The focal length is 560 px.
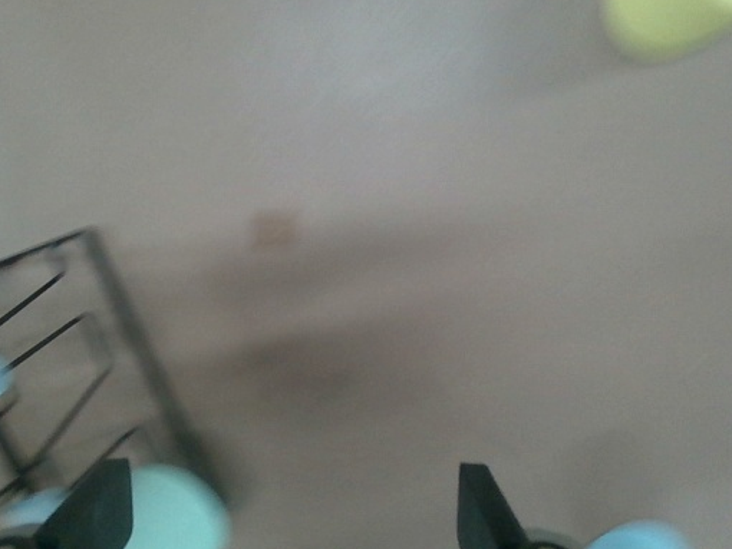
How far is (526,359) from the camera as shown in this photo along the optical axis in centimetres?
38.4

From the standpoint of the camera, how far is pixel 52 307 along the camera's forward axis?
14.44 inches

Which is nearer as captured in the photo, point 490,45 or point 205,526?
point 205,526

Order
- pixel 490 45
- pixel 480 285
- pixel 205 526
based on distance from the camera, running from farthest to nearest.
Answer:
pixel 480 285 → pixel 490 45 → pixel 205 526

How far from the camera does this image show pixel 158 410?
1.265 feet

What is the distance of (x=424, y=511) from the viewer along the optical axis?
1.337ft

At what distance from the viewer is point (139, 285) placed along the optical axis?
14.40 inches

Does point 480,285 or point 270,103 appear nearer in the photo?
point 270,103

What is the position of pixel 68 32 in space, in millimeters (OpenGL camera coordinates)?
(-183, 150, -330)

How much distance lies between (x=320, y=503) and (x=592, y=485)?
19.6 cm

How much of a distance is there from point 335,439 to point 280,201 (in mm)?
172

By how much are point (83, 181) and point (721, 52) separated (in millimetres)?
404

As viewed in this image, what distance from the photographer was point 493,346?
1.252ft

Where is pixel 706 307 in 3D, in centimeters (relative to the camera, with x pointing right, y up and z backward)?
(22.6, -2.2, -37.9)

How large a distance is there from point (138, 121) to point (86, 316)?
0.449 ft

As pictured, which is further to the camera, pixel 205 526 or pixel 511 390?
pixel 511 390

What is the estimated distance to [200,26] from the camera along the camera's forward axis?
33.2cm

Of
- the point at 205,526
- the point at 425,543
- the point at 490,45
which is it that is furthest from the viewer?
the point at 425,543

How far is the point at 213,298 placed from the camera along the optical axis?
369 millimetres

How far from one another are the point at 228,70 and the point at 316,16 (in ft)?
0.206

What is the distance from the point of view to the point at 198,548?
0.789 feet

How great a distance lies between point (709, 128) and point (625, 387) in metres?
0.177

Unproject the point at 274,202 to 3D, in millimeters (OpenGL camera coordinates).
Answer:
(-59, 46, -356)
